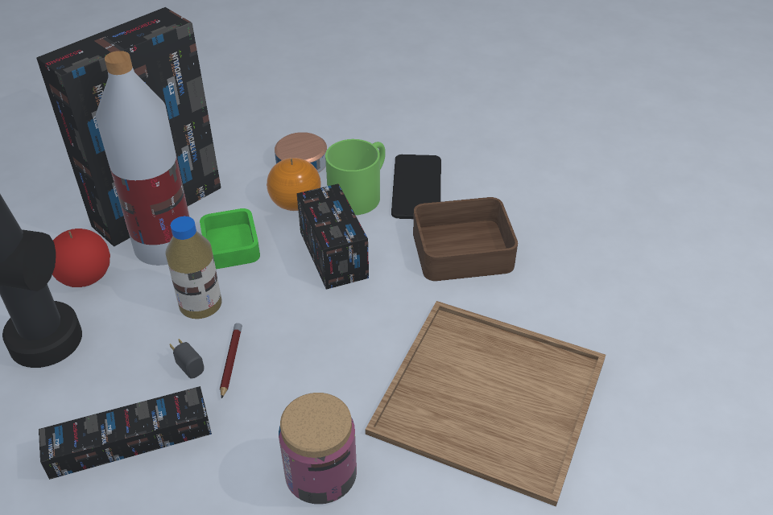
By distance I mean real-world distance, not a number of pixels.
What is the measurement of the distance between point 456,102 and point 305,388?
68.3 centimetres

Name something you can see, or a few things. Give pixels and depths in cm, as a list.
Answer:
- mug (357, 181): 122.7 cm
- phone (415, 183): 131.5 cm

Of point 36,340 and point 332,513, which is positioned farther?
point 36,340

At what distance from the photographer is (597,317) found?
3.670 feet

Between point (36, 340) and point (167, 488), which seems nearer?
point (167, 488)

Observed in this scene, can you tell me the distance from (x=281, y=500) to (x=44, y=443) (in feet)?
0.898

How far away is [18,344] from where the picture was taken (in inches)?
40.86

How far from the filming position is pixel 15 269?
37.16 inches

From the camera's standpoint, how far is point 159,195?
111.1 cm

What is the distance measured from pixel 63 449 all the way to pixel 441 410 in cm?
43.6

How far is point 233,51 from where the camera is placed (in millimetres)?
1630

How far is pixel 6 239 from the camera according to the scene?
0.928 m

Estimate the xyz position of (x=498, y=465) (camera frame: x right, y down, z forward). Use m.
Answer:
(0.129, 0.238, 0.948)

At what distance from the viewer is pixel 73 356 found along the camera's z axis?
3.506 ft

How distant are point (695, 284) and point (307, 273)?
1.796 ft

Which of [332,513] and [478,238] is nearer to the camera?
[332,513]

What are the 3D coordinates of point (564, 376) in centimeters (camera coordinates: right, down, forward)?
(22.3, 14.9, 104.2)

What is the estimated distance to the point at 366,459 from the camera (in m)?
0.958
